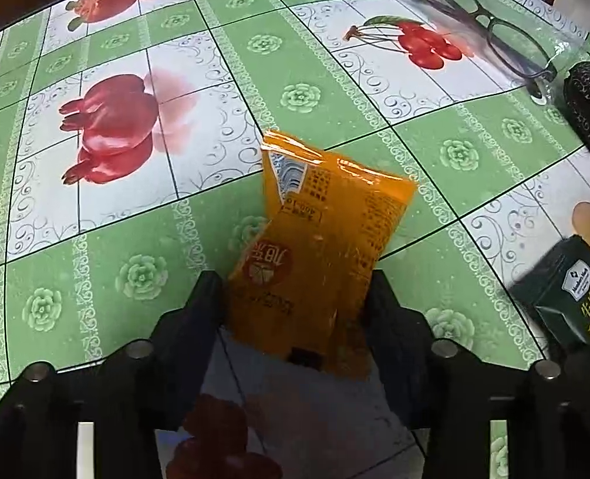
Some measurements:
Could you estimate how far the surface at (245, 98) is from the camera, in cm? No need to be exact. Its depth is about 18 cm.
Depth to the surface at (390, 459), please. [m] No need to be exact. Depth: 0.10 m.
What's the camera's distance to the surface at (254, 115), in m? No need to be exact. Somewhere near 0.17 m.
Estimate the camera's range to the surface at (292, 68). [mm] Maybe 191 mm.
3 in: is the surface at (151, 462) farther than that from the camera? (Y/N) N
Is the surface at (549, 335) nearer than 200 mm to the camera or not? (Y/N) Y
